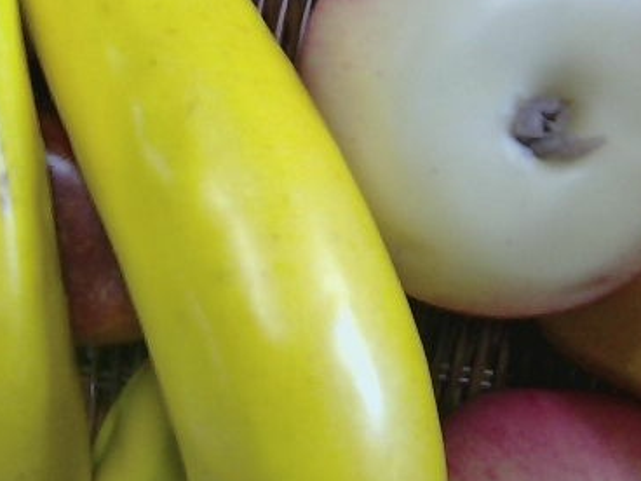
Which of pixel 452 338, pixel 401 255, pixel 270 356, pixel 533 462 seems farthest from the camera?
pixel 452 338

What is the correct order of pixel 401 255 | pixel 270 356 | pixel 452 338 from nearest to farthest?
pixel 270 356 → pixel 401 255 → pixel 452 338

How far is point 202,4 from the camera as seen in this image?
0.434 feet

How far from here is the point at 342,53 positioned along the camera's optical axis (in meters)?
0.139

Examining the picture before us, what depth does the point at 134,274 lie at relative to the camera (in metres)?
0.128

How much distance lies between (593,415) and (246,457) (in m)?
0.087

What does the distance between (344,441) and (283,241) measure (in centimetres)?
3.0

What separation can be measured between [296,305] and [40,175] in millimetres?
52

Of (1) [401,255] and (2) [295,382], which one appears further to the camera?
(1) [401,255]

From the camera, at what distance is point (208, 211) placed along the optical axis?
0.120m

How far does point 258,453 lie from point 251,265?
2.8 cm

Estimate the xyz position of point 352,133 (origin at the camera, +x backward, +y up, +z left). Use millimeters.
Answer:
(-138, 18, -5)

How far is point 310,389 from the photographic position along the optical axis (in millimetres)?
119

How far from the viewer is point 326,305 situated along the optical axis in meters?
0.120

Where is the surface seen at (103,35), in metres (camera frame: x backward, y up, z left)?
(-0.128, 0.034, 0.036)

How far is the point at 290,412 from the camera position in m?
0.119

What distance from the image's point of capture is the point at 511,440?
176 millimetres

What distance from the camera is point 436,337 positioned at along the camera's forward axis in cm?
22.0

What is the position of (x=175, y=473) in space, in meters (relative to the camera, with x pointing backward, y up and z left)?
(-0.161, -0.046, 0.029)

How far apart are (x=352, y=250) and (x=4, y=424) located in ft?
0.210

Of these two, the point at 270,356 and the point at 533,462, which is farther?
the point at 533,462
